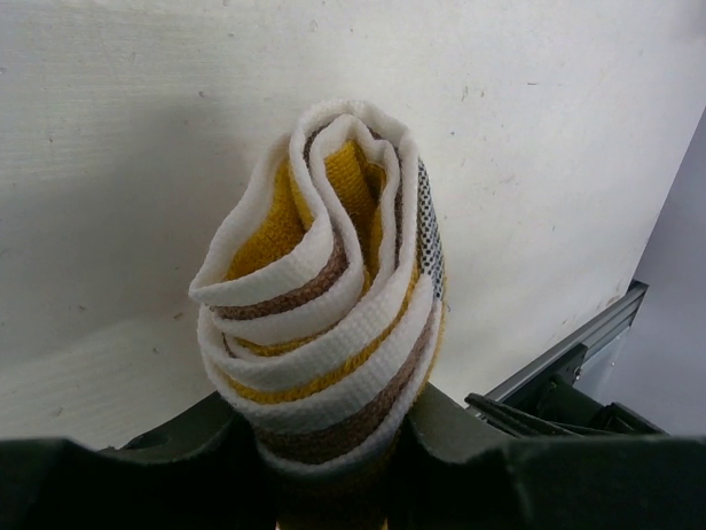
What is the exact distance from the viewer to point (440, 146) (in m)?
0.229

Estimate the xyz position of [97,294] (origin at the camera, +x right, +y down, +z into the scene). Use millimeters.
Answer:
(-84, 10, 146)

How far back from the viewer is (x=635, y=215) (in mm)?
495

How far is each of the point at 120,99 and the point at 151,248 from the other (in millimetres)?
48

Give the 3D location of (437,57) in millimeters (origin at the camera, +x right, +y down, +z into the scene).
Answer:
(38, -94, 202)

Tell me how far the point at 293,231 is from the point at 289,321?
21 mm

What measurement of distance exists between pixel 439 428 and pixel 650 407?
0.806m

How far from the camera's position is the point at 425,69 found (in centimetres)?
20.0

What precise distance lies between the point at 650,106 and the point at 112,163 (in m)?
0.442

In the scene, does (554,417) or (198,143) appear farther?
(554,417)

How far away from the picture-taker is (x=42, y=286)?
13.5cm

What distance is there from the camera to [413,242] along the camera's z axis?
0.280 ft

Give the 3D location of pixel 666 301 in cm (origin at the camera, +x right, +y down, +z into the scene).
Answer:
(46.3, 5.3, 64.5)

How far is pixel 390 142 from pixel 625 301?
0.647 meters

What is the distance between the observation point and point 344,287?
7.8cm

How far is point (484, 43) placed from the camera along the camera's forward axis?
0.715 ft

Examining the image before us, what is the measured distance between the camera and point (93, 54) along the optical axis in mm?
120

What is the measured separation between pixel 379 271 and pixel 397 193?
0.019m

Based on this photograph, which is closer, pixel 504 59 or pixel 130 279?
pixel 130 279

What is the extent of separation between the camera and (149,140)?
0.138 m

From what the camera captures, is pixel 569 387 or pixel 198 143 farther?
pixel 569 387

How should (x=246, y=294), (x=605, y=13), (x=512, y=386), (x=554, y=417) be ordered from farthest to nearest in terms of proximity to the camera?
(x=554, y=417) → (x=512, y=386) → (x=605, y=13) → (x=246, y=294)

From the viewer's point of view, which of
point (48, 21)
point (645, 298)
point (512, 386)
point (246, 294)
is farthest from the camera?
point (645, 298)
